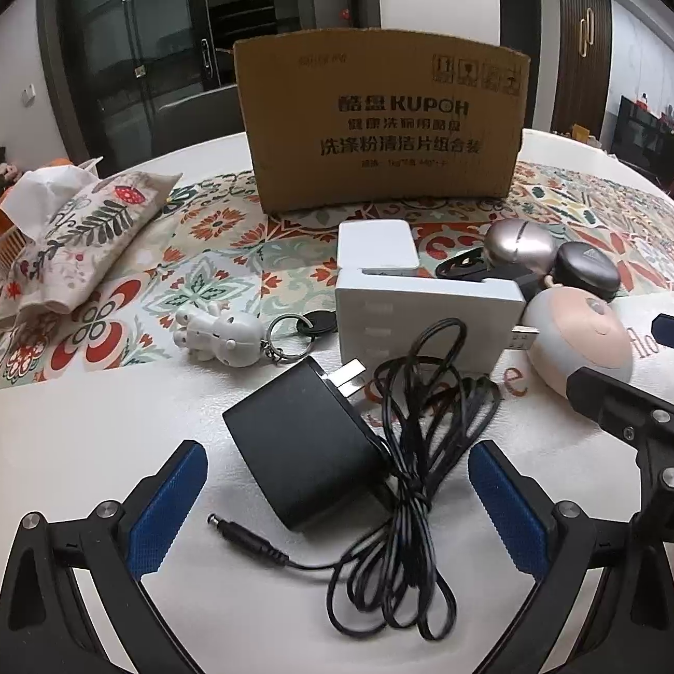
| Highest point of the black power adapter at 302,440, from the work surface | 3 centimeters |
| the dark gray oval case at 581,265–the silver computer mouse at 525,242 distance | 4 centimeters |
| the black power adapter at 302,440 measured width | 4 centimeters |
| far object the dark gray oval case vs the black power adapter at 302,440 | the dark gray oval case |
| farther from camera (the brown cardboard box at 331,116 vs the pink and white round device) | the brown cardboard box |
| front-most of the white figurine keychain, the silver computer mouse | the white figurine keychain |
